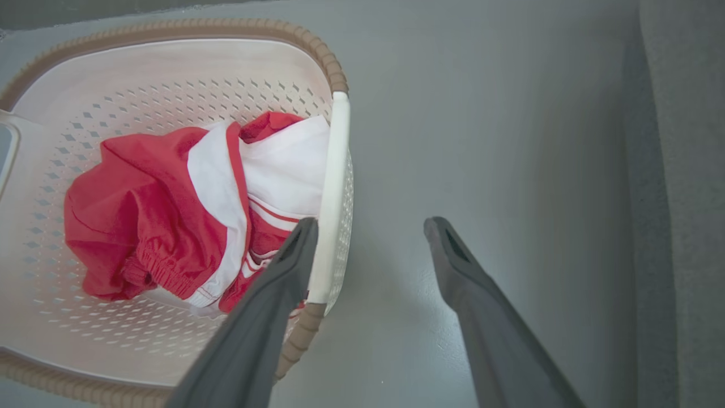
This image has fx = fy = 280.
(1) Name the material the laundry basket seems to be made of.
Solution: Plastic
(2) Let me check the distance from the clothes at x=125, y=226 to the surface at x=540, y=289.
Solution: A string stretched from the clothes at x=125, y=226 to the surface at x=540, y=289 would measure 0.374 m.
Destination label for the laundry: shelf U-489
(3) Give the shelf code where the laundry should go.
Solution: The laundry should go to shelf U-489.
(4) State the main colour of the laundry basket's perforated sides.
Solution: The basket's perforated sides are white.
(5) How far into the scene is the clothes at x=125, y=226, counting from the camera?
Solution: The clothes at x=125, y=226 appears at a camera distance of 0.228 m.
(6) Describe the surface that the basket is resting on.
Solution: A smooth grey floor
